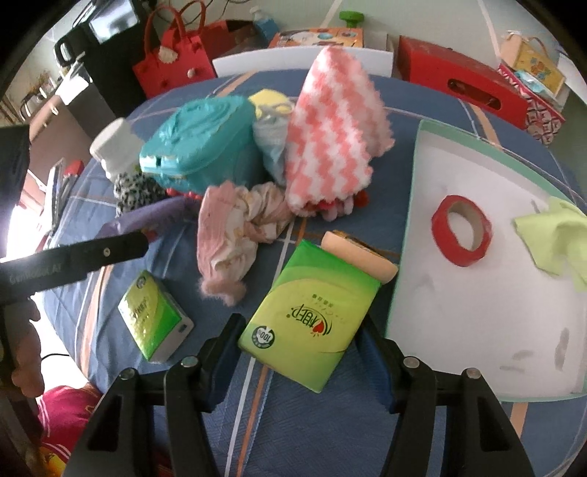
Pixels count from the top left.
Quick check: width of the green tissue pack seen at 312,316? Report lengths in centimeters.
Approximately 4.6 cm.

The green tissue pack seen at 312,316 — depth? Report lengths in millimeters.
Approximately 100 mm.

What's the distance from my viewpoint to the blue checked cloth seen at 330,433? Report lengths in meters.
Approximately 0.113 m.

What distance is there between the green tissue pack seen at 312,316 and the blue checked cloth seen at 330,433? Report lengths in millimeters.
Approximately 89 mm.

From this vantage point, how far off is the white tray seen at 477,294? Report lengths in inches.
Approximately 5.1 in.

